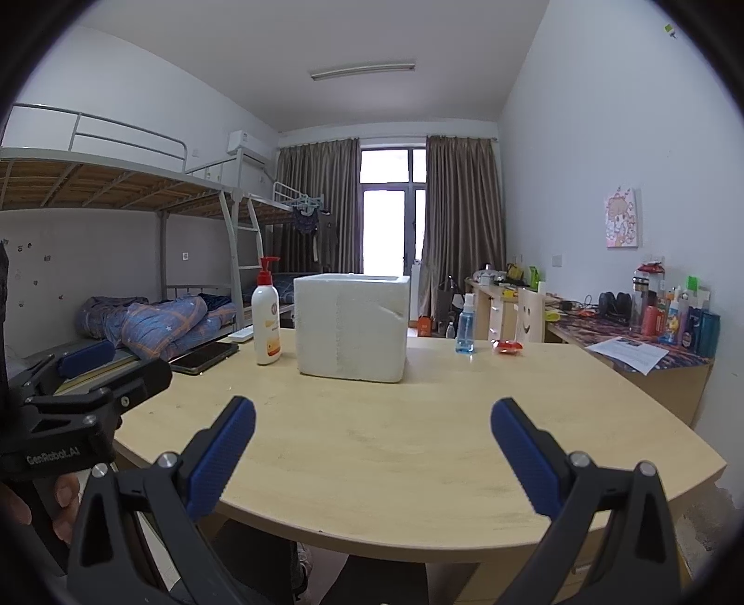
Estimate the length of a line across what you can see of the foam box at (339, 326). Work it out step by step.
Actual span ~ 18.0 cm
Edge pixels: (295, 325), (407, 329)
Span in the image = sqrt((407 - 295)**2 + (329 - 325)**2) = 112 px
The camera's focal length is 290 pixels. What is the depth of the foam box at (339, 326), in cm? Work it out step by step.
Distance from the camera = focal length * actual span / span in the image = 290 * 18.0 / 112 = 46.6 cm
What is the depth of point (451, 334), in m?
2.930
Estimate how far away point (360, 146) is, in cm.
362.3
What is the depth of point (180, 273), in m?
2.418
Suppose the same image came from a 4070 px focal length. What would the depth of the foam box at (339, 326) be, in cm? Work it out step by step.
Distance from the camera = focal length * actual span / span in the image = 4070 * 18.0 / 112 = 654.1 cm
